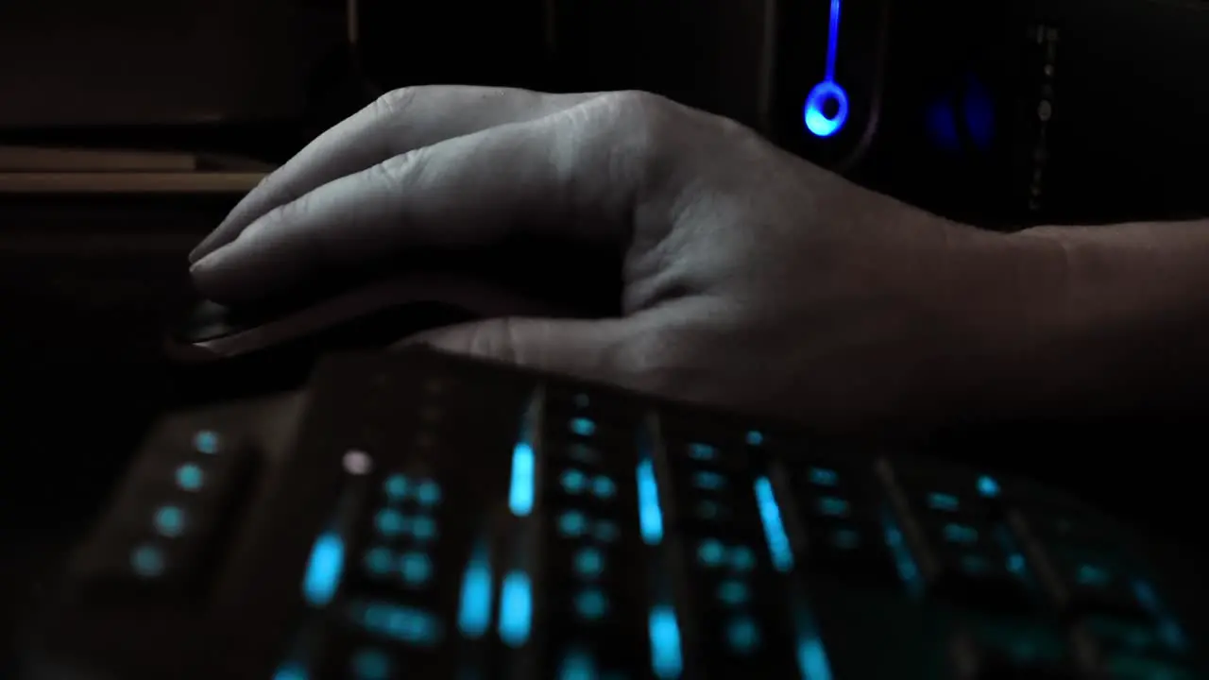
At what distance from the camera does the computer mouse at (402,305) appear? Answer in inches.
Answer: Roughly 15.2 in from the viewpoint.
